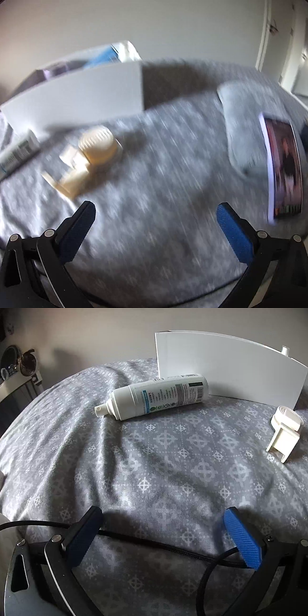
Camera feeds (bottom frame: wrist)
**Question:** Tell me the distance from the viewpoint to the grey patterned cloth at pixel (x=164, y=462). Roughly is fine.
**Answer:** Approximately 6 inches.

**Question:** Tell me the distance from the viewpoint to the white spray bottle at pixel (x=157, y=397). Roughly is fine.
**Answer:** Approximately 6 inches.

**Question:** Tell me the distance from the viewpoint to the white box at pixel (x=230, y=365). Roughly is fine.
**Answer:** Approximately 6 inches.

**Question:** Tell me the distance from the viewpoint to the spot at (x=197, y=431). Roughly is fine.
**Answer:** Approximately 6 inches.

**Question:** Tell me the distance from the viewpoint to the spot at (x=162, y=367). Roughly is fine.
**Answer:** Approximately 7 inches.

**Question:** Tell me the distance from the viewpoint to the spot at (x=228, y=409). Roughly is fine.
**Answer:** Approximately 7 inches.

